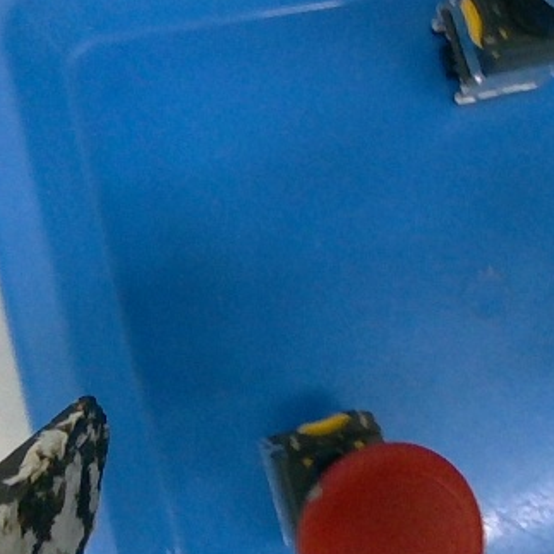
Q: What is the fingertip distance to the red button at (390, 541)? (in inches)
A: about 1.9 in
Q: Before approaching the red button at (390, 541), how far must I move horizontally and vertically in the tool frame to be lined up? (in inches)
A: 0.1 in right, then 1.8 in down
